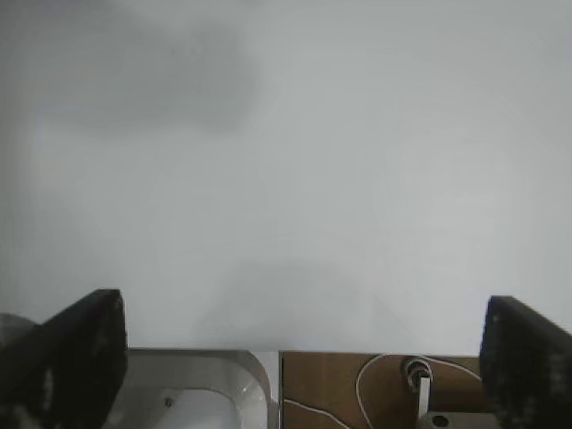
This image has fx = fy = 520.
Prompt: Order pixel (258,421) and pixel (207,334) by distance to the camera: which is closest?
Response: Pixel (207,334)

Prompt: Nearer to camera: pixel (496,347), or pixel (84,78)?
Response: Pixel (496,347)

Prompt: From where the camera stands, is pixel (414,280) or pixel (91,326) closer?
Response: Pixel (91,326)

Prompt: What's the camera's distance to pixel (220,78)? Measure in metres.
Response: Roughly 0.318 m

Prompt: Pixel (258,421) to pixel (207,334), how far? Measure in metres.
Response: Roughly 0.378 m

